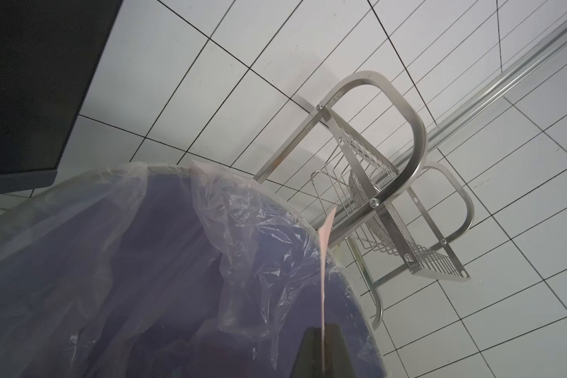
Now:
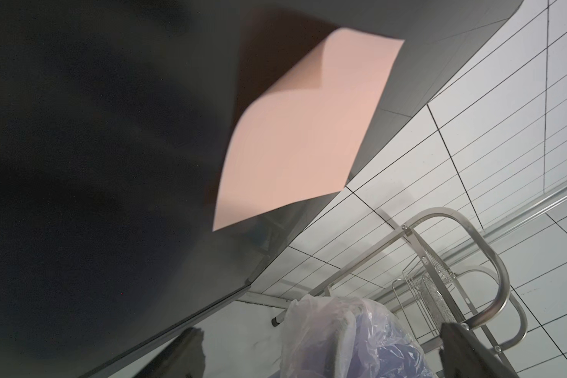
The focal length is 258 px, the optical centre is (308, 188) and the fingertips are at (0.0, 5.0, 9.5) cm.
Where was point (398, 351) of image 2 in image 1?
[282, 235]
